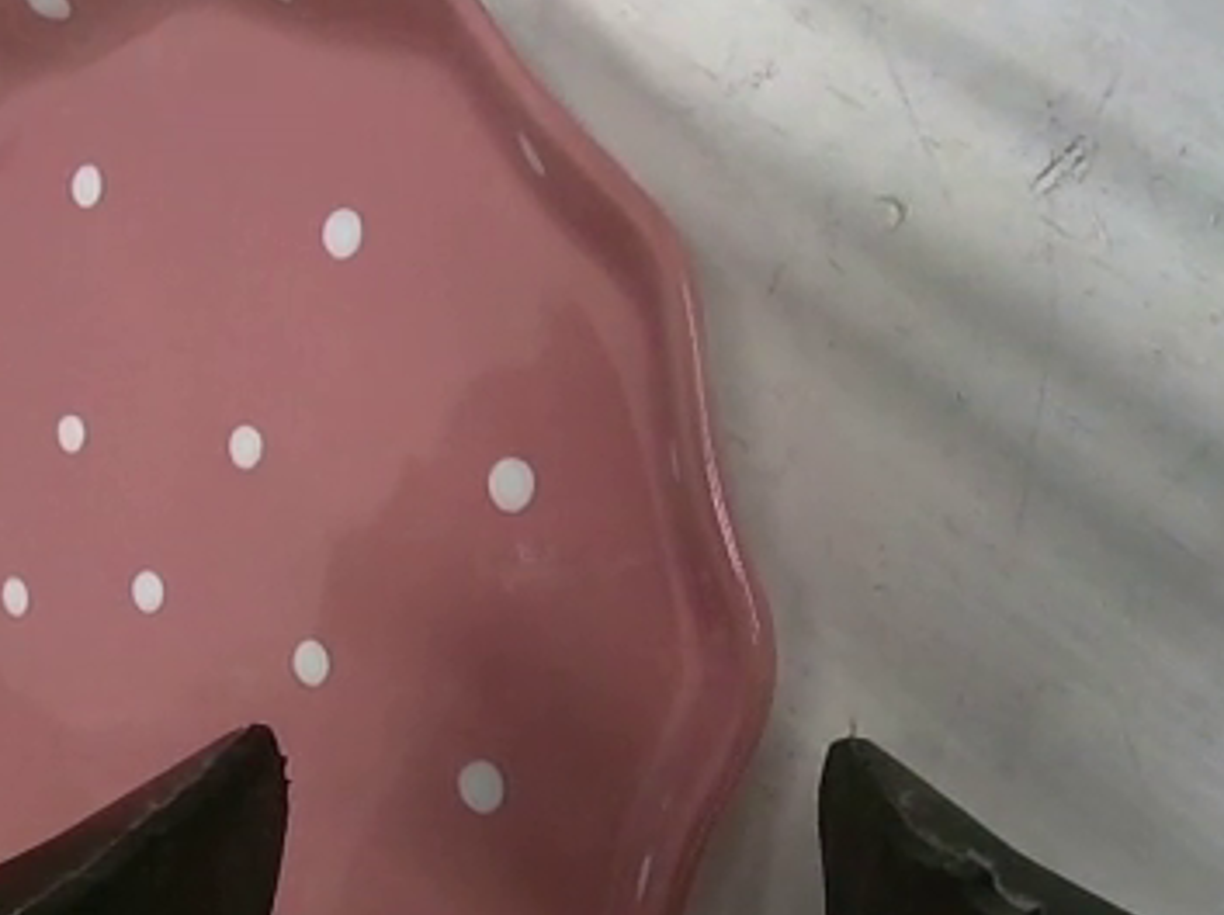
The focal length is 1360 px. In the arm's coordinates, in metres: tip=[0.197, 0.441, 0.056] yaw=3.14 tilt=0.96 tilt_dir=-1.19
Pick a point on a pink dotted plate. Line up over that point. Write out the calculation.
Pink dotted plate: at (209, 355)
Where the gripper would land: (654, 747)
Offset right in the image ≈ -0.072 m
Offset up in the image ≈ 0.055 m
Image right, in the arm's axes = (cos(yaw), sin(yaw)) = (cos(3.14), sin(3.14)) = (-1.000, 0.002)
Image up, in the arm's axes = (-sin(yaw), cos(yaw)) = (-0.002, -1.000)
Move = offset right × image right + offset up × image up = -0.072 × (-1.000, 0.002) + 0.055 × (-0.002, -1.000) = (0.072, -0.055) m
New position = tip + move = (0.197, 0.441) + (0.072, -0.055) = (0.269, 0.386) m
Length of the move = √(0.072² + (-0.055)²) = 0.091 m
Lined up to begin with (within 0.02 m)? 0.091 ≥ 0.02, so no
